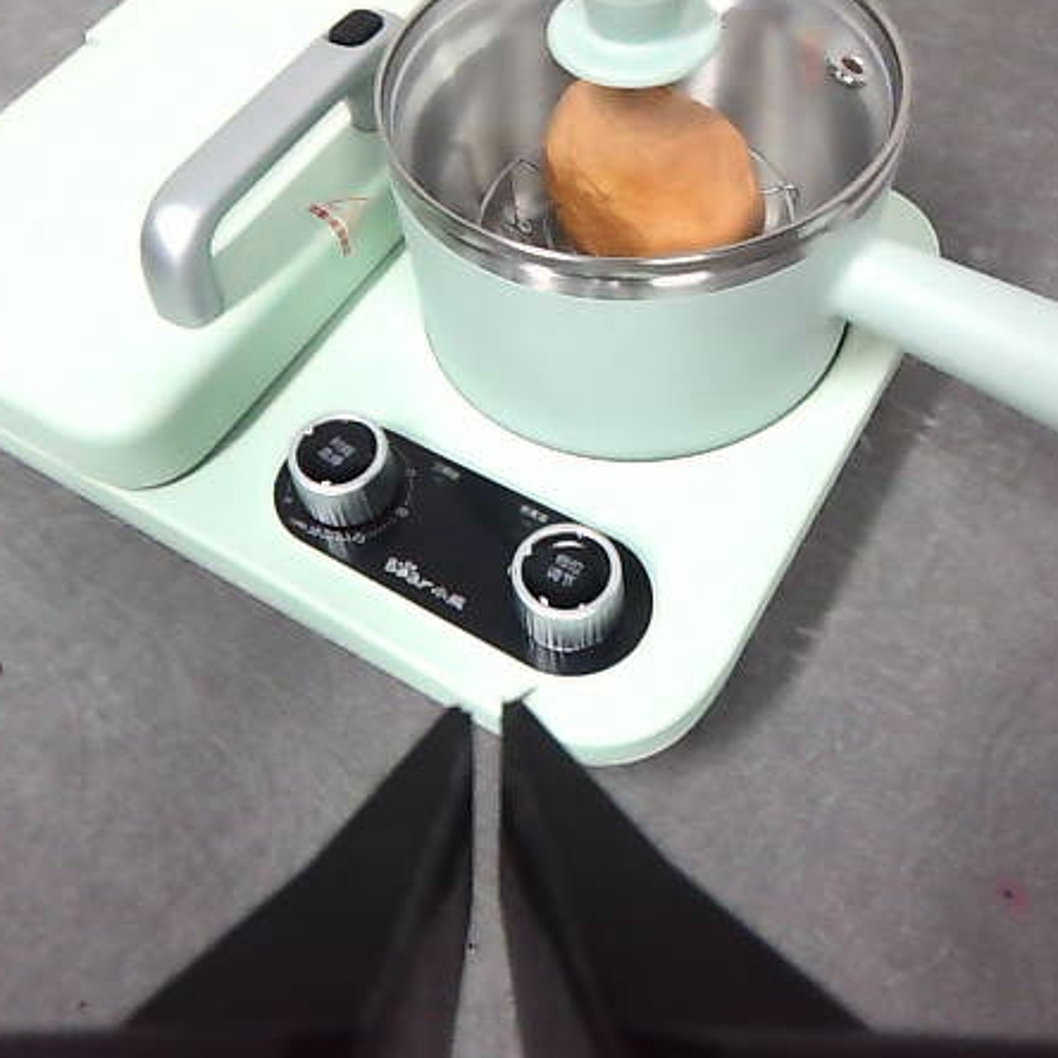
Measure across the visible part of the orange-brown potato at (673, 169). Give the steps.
True size ≈ 6.3 cm
Edges: (546, 169), (751, 169)
Size in pixels = 751 − 546 = 205 px
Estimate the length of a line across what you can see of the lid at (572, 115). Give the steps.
True size ≈ 15.3 cm
Edges: (384, 138), (906, 75)
Size in pixels = √((906 − 384)² + (138 − 75)²) = 526 px
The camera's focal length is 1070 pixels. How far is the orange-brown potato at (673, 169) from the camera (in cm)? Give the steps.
Distance from the camera = focal length × true size / size in pixels = 1070 × 6.3 / 205 = 32.9 cm
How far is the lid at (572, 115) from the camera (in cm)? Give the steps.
Distance from the camera = focal length × true size / size in pixels = 1070 × 15.3 / 526 = 31.1 cm
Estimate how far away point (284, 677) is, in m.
0.39
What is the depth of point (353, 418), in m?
0.35
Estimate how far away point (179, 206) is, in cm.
34.3
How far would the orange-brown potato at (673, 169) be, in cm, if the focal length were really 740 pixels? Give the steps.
Distance from the camera = focal length × true size / size in pixels = 740 × 6.3 / 205 = 22.7 cm
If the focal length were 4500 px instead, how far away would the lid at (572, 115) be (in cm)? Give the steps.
Distance from the camera = focal length × true size / size in pixels = 4500 × 15.3 / 526 = 130.9 cm
